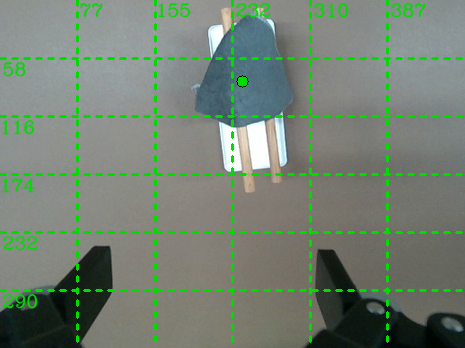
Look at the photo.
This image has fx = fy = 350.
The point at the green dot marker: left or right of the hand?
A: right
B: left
A
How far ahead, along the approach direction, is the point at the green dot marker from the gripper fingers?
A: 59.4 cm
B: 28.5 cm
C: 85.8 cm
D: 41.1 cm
B
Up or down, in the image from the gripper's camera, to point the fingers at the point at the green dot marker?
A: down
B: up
B
